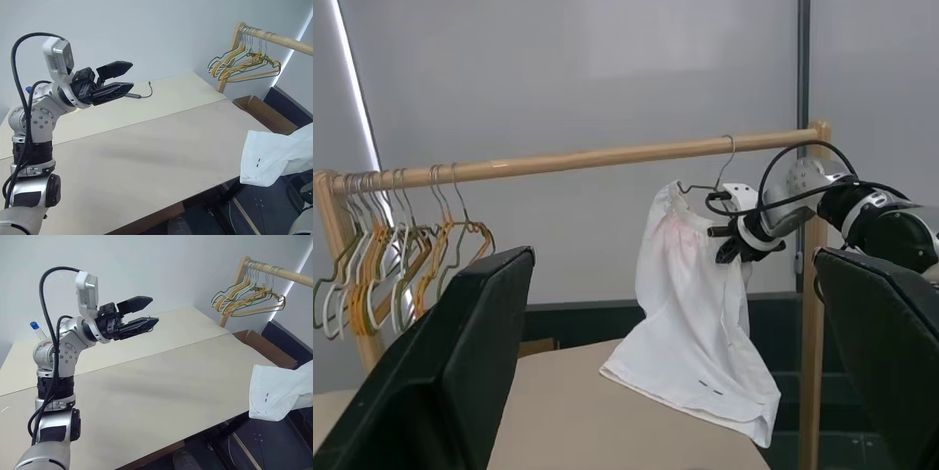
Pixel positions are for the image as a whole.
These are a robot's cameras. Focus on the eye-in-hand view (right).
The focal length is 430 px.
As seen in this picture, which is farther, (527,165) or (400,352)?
(527,165)

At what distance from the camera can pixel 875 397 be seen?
0.259ft

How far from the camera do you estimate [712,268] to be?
64.5cm

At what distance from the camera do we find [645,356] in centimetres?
68.0

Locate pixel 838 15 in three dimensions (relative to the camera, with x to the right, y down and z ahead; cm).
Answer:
(47.8, -49.3, 95.1)

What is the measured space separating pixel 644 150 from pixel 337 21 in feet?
3.274

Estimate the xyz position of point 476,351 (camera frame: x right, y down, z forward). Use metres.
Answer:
(-0.024, 0.019, 0.070)

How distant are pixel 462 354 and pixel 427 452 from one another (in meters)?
0.016

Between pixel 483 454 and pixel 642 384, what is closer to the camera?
pixel 483 454

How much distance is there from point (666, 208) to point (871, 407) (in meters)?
0.594

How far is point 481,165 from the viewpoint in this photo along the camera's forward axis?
0.652m

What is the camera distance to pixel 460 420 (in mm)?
66

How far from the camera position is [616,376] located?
2.124ft

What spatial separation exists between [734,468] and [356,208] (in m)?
0.638

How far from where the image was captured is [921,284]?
0.248 feet

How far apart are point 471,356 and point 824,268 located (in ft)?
0.274

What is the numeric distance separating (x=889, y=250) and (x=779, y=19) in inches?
31.00

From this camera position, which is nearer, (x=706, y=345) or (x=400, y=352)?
(x=400, y=352)

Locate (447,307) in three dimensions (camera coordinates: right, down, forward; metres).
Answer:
(-0.030, 0.012, 0.072)

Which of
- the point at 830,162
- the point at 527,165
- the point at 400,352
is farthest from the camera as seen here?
the point at 527,165

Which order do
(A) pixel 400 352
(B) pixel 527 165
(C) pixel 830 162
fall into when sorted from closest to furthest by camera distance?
1. (A) pixel 400 352
2. (C) pixel 830 162
3. (B) pixel 527 165

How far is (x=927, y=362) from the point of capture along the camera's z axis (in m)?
0.065

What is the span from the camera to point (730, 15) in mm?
987
